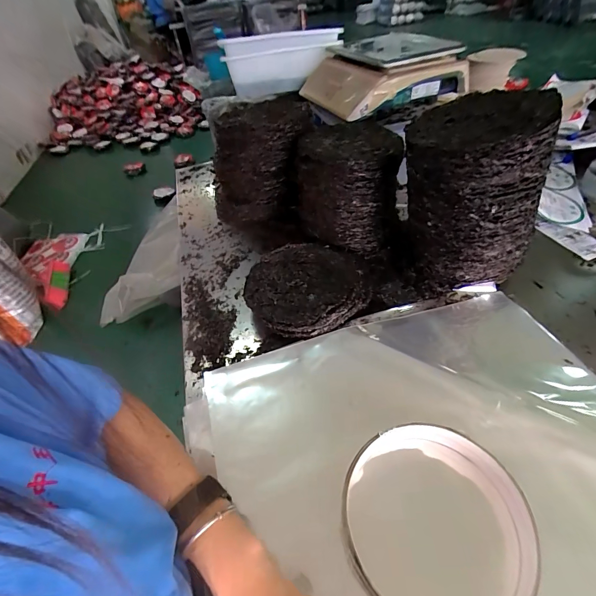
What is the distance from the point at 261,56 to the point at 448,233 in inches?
34.56

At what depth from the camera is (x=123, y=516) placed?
9.40 inches

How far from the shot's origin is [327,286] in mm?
585

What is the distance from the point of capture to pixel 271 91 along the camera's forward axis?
1.107 m

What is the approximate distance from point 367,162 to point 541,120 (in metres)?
0.245

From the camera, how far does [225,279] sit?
0.709m

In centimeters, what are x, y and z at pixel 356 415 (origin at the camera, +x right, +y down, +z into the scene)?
(8.0, 16.0, 45.8)

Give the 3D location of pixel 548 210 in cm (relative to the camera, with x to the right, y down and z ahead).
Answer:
(55.9, -19.5, 74.9)

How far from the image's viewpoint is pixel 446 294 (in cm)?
60.4

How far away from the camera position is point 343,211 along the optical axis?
647 millimetres

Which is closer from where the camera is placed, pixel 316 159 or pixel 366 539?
pixel 366 539

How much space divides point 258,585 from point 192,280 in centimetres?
55.6

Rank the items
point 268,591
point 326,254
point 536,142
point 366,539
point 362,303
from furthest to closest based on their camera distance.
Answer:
point 326,254, point 362,303, point 536,142, point 366,539, point 268,591

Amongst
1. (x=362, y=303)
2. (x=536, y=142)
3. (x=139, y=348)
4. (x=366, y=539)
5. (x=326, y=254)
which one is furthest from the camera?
(x=139, y=348)

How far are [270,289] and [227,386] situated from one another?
187mm

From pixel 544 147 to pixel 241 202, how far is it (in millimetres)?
607

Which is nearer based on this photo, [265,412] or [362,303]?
[265,412]

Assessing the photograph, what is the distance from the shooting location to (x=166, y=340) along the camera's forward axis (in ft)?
5.104

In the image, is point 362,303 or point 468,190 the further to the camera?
point 362,303

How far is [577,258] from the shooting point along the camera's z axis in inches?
26.02

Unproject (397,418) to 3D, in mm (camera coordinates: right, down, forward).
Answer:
(133, 160, 447)

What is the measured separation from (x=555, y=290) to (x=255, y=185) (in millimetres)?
635

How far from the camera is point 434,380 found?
18.37 inches
